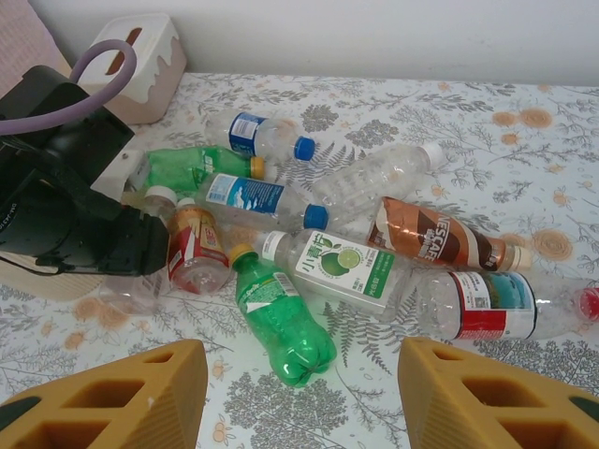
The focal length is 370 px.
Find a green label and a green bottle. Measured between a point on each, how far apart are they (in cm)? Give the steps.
Green label: at (273, 287), depth ≈ 36.1 cm
Green bottle: at (300, 348), depth ≈ 34.0 cm
Offset in the image plane ≈ 5.9 cm
Depth offset = 36.1 - 34.0 = 2.1 cm
Distance = √(offset in the image plane² + depth offset²) = √(5.9² + 2.1²) = 6.3 cm
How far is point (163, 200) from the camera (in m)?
0.43
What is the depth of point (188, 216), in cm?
43.3
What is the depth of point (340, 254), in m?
0.39
